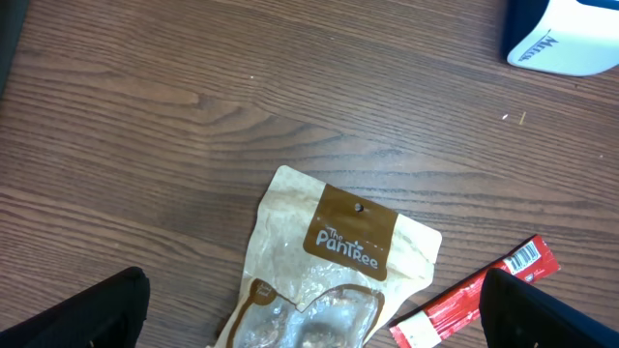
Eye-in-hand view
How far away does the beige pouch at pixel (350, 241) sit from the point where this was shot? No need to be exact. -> I'd say 25 centimeters.
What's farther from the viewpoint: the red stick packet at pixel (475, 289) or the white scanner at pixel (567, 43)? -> The white scanner is more distant.
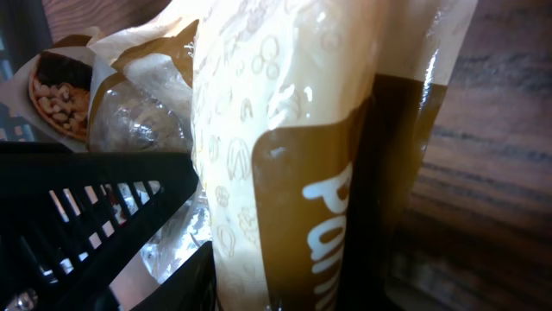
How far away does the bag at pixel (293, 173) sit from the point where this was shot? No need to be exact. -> I'd say 6 centimeters.
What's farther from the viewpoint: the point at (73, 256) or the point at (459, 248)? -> The point at (73, 256) is more distant.
